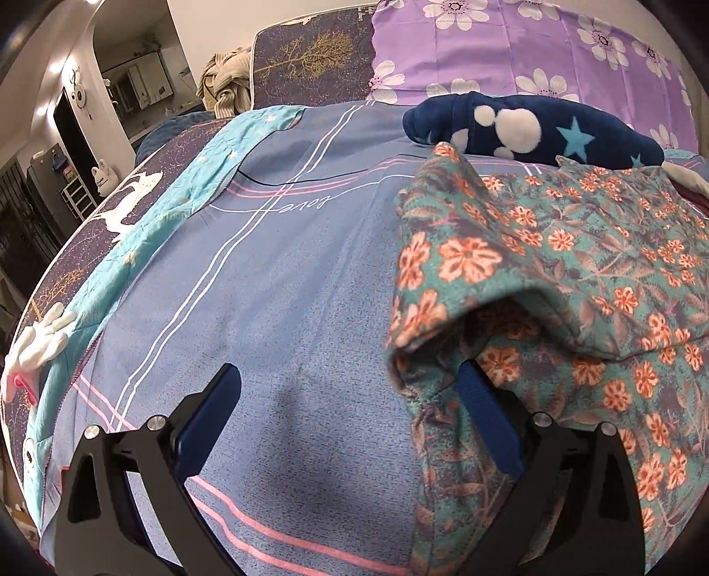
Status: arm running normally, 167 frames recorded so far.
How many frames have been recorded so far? 167 frames
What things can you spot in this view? A bed with a blue sheet, a floral garment or cloth, a navy star-patterned item, a purple daisy-print fabric, a white and pink glove and two black gripper fingers.
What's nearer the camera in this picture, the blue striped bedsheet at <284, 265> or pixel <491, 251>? Pixel <491, 251>.
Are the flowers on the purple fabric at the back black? No, they're white.
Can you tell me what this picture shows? A gripper is held over a bed where a flowery piece of fabric lies bunched up, with other rooms of the home visible in the background.
